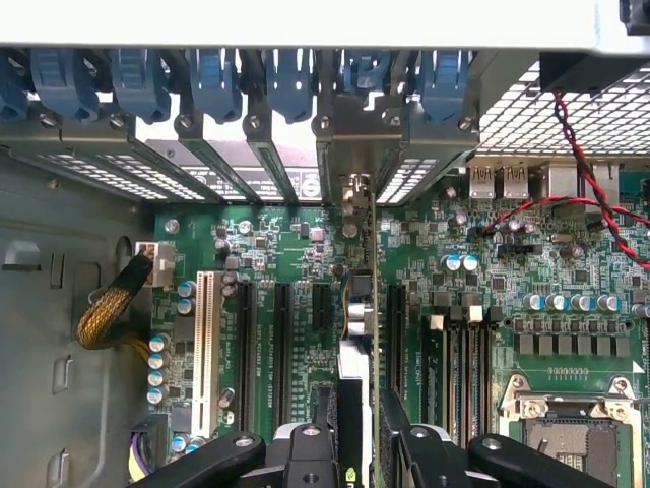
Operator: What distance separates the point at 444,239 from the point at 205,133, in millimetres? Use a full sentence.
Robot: The point at 205,133 lies at a distance from the point at 444,239 of about 149 millimetres.
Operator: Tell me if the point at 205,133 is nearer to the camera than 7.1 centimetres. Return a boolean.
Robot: false
